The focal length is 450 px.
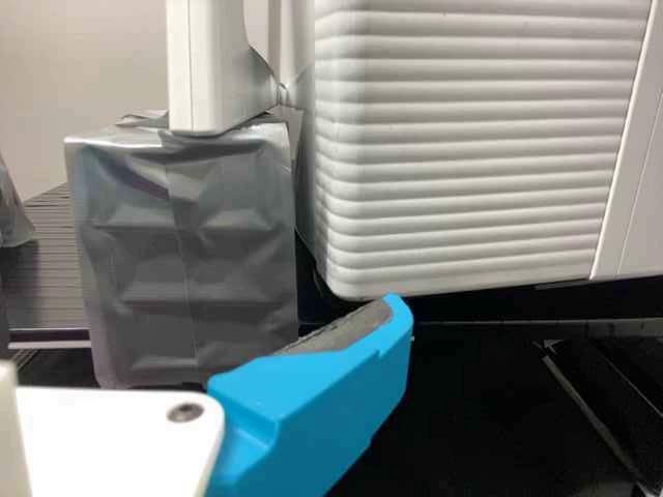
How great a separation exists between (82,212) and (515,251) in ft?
0.613

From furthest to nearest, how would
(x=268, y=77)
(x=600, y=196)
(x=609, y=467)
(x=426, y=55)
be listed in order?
(x=609, y=467), (x=268, y=77), (x=600, y=196), (x=426, y=55)

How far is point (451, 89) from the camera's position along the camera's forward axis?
17.2 cm

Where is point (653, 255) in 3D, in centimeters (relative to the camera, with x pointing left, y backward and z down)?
(-14.7, -20.9, 0.3)

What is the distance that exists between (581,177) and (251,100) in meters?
0.152

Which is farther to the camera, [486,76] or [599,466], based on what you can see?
[599,466]

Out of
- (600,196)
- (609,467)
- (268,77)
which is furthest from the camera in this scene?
(609,467)

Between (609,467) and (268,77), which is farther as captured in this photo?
(609,467)

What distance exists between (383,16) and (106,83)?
85.6cm

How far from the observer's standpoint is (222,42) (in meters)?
0.177

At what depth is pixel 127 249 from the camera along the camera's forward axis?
0.652 ft

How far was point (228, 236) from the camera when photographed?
19.8 cm

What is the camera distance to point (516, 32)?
0.167m

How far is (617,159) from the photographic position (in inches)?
7.55

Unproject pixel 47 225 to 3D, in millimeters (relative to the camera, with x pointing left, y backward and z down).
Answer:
(256, -413, -22)

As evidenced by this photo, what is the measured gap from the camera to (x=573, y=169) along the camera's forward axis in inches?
7.51

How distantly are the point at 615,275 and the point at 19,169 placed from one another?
1.065 meters

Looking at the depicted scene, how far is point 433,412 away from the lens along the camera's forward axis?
1.225 ft

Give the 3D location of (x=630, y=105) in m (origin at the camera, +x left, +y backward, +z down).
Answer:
(-0.119, -0.182, -0.058)

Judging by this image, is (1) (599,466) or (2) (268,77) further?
(1) (599,466)

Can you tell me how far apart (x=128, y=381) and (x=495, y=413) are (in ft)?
0.937

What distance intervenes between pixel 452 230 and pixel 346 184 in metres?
0.051

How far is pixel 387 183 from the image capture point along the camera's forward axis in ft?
0.606
